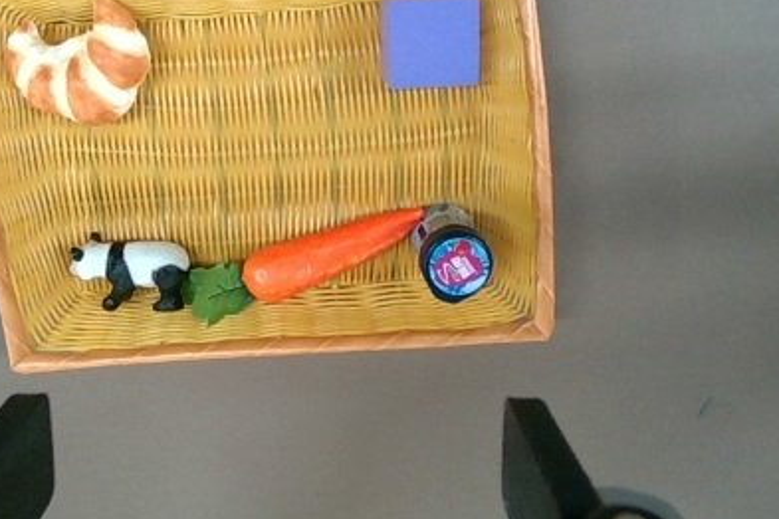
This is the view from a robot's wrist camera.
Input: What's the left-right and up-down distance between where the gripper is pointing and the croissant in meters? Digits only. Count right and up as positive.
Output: -0.159, 0.080
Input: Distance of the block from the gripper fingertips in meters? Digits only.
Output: 0.385
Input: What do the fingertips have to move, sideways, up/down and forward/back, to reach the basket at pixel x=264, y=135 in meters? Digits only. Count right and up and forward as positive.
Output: -0.037, 0.038, 0.428
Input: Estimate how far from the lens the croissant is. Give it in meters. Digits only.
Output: 0.535
